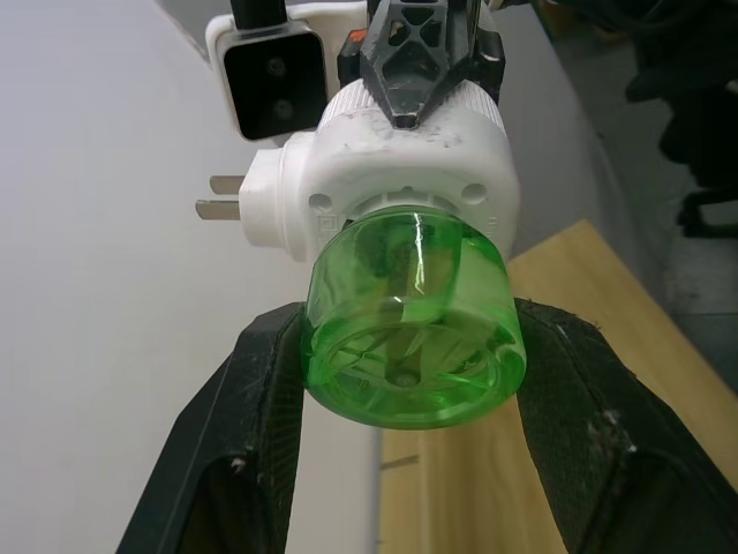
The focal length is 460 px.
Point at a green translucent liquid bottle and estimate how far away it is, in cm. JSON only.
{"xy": [413, 343], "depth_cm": 8.1}
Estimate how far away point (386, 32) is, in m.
0.112
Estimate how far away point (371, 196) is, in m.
0.102
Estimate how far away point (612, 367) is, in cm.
6.9
